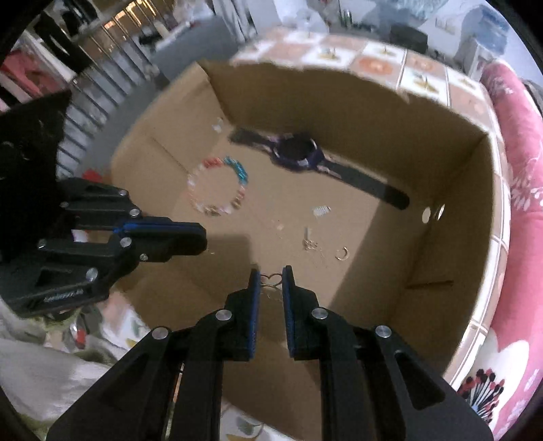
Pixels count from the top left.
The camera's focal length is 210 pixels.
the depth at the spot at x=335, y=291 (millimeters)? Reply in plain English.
Measured from the camera, the spot at x=335, y=291 is 180 millimeters away.

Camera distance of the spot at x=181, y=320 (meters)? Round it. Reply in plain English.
The range from the camera to the spot at x=181, y=320 is 0.13 meters.

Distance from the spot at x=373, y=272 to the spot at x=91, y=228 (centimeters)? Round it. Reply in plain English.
The distance separating the spot at x=91, y=228 and the spot at x=373, y=272 is roughly 24 centimeters.

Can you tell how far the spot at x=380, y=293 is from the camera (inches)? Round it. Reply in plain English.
Measured from the camera, the spot at x=380, y=293 is 7 inches away.

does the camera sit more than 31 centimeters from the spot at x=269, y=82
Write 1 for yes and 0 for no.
0

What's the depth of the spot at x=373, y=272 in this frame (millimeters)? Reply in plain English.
The distance between the lens and the spot at x=373, y=272 is 175 millimeters.

